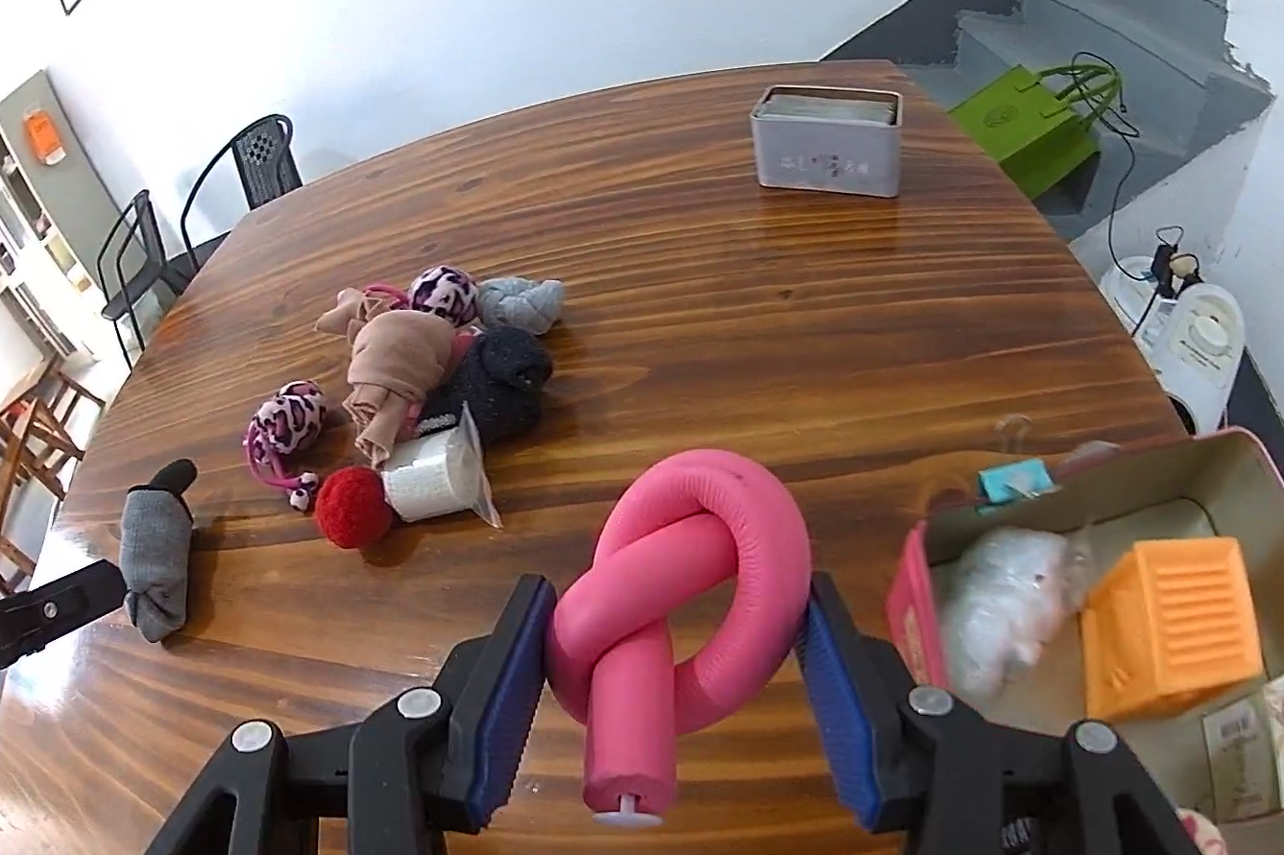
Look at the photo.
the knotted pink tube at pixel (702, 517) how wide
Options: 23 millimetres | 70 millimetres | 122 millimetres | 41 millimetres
41 millimetres

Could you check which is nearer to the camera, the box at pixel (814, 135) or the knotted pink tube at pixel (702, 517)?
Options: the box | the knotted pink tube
the knotted pink tube

